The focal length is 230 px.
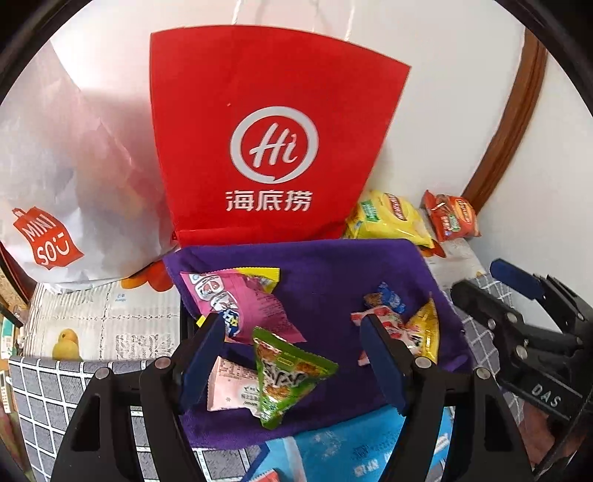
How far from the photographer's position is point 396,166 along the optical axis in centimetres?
38.5

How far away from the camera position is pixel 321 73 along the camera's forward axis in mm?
143

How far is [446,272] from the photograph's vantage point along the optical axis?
0.351 meters

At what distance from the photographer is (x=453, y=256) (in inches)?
15.60

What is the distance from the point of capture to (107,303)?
214 millimetres

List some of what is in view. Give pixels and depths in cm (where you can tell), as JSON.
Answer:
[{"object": "purple towel", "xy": [326, 271], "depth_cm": 29.9}, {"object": "magenta pack", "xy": [237, 304], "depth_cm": 18.8}, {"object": "green pack", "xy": [285, 375], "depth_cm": 15.8}, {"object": "pale pink pack", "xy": [229, 386], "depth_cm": 17.2}, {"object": "red paper bag", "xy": [266, 148], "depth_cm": 19.7}, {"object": "white Miniso bag", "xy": [66, 178]}]

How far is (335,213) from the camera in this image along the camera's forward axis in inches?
10.92

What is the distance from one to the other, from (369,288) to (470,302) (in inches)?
7.48

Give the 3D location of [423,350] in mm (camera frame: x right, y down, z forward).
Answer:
(147, 105, 210)

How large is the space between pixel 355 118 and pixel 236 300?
0.201 metres

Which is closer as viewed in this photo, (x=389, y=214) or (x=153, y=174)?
(x=153, y=174)

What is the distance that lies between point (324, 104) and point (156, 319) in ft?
0.927

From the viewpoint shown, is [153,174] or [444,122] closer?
[153,174]

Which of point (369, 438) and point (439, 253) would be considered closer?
point (369, 438)

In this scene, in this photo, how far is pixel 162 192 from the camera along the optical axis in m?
0.252

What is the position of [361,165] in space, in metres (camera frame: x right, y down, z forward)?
(0.076, -0.101, 0.228)

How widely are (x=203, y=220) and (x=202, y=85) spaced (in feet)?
0.492

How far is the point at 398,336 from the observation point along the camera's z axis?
0.719ft
